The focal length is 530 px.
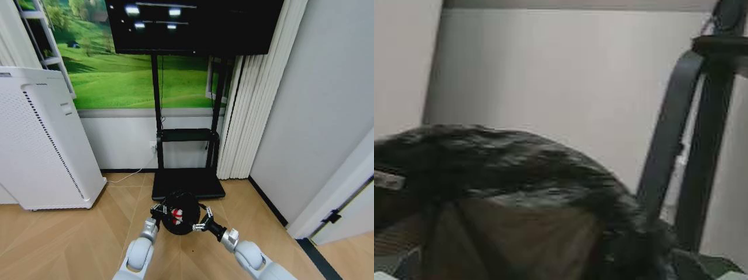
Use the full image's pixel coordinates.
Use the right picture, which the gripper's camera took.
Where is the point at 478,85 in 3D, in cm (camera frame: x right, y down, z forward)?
(-22.5, -14.8, 144.2)

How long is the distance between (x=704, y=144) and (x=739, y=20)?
20.3 cm

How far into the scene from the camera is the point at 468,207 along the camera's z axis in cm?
37.0

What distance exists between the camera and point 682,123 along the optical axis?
768 mm

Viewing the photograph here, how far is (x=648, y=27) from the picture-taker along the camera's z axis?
1.127 meters

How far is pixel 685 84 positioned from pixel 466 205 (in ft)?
1.622

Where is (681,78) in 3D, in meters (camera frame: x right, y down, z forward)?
(0.173, -0.088, 0.784)

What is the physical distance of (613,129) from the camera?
45.84 inches

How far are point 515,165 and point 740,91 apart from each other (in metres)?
0.747

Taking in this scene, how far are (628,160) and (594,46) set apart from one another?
0.273 metres

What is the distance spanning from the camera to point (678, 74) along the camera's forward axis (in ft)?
2.586

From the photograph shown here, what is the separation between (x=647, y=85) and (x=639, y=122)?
0.256ft

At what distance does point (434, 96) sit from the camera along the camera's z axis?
155.8cm

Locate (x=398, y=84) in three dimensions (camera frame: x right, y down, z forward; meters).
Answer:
(-0.347, -0.119, 1.115)

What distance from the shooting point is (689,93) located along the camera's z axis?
0.770 m

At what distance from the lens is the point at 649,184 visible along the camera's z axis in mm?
769

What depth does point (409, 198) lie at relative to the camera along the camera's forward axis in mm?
373
